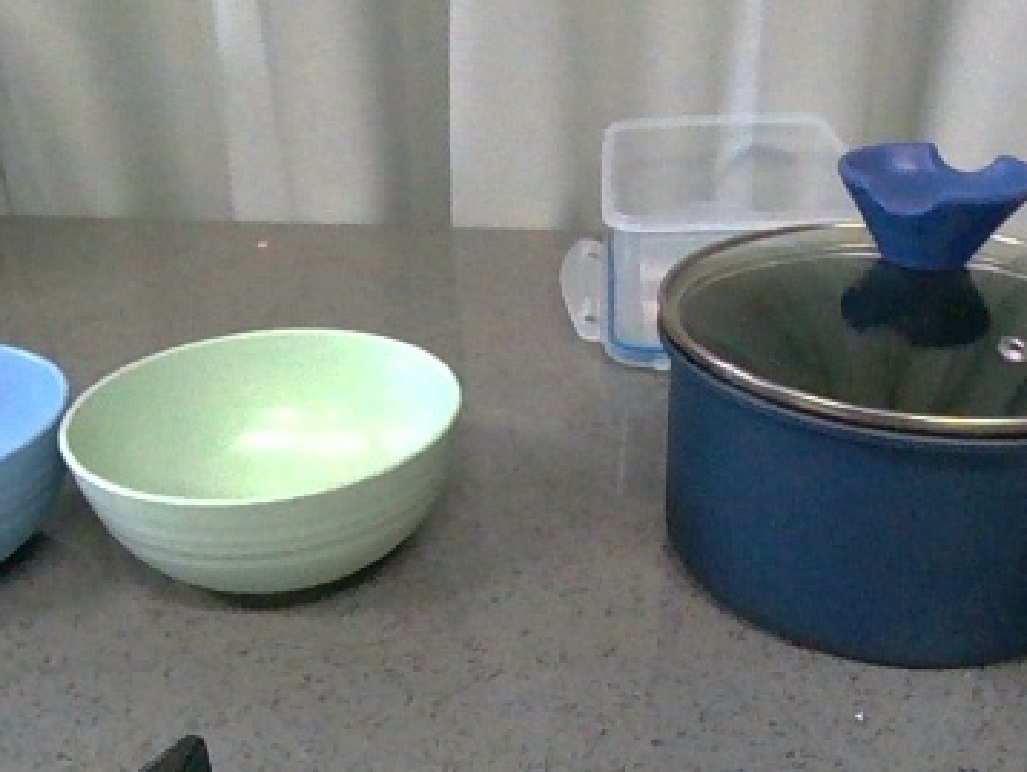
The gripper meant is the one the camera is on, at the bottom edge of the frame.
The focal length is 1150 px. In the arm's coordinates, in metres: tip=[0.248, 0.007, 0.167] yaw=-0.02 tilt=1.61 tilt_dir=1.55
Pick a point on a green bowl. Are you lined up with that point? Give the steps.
Green bowl: at (259, 463)
Where the gripper would land if lowered vertically: below the picture
Error right in the picture ≈ -0.134 m
Error up in the picture ≈ 0.324 m
Picture right, in the arm's axes = (cos(yaw), sin(yaw)) = (cos(-0.02), sin(-0.02)) = (1.000, -0.020)
Picture up, in the arm's axes = (-sin(yaw), cos(yaw)) = (0.020, 1.000)
Move = error right · picture right + error up · picture up = -0.134 · (1.000, -0.020) + 0.324 · (0.020, 1.000) = (-0.128, 0.327) m
Target = tip + move = (0.248, 0.007) + (-0.128, 0.327) = (0.120, 0.334) m
Length of the move = √((-0.128)² + 0.327²) = 0.351 m
Lined up (within 0.02 m)? 0.351 ≥ 0.02, so no
